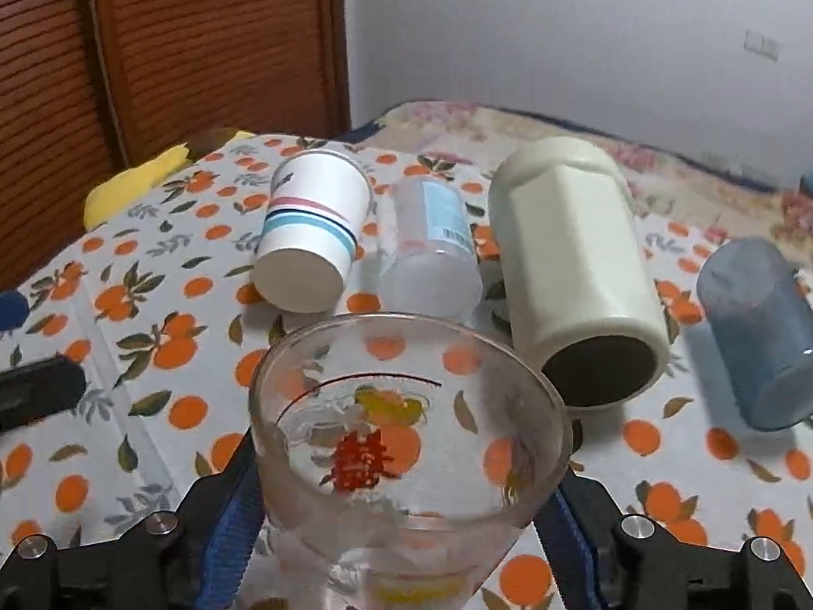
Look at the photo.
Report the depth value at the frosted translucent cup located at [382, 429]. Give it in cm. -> The frosted translucent cup located at [382, 429] sits about 12.6 centimeters away.
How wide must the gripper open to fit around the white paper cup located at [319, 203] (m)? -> Around 0.053 meters, I'd say.
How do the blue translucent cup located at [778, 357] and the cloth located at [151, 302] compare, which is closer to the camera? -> the blue translucent cup
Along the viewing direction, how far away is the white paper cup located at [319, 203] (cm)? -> Depth: 25.3 centimeters.
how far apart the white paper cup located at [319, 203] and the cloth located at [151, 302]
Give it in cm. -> About 13.2 centimeters.
